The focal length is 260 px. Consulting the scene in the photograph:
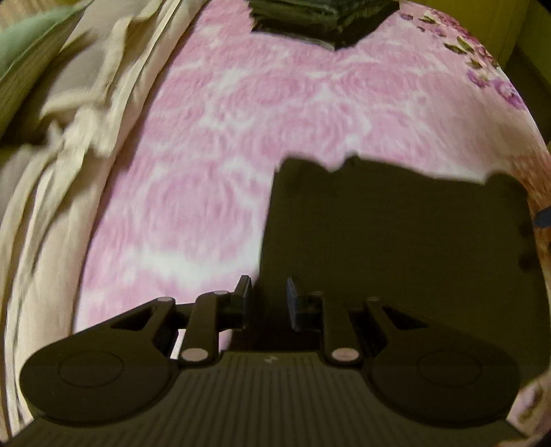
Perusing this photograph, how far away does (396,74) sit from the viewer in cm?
35.0

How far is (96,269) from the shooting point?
261 millimetres

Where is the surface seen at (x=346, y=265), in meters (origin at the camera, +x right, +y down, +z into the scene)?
(0.064, 0.042, 0.216)

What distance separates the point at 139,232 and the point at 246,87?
0.877 ft

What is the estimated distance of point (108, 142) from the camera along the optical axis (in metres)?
0.274

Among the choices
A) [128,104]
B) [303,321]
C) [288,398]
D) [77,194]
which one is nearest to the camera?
[288,398]

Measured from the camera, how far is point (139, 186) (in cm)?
30.7

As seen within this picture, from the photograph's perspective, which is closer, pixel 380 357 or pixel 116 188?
pixel 380 357

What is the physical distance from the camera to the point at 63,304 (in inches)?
8.29

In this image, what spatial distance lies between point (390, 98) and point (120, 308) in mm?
458

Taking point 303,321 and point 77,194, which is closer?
point 303,321

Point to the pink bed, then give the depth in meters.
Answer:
(240, 137), 0.320 meters

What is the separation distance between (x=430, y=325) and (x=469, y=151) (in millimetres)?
333

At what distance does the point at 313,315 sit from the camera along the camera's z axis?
0.091 m

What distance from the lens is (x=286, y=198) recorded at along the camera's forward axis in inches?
9.70

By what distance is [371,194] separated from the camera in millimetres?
240

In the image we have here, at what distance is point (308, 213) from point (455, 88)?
0.386m

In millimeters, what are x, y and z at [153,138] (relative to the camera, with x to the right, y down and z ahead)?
(-179, -119, 342)
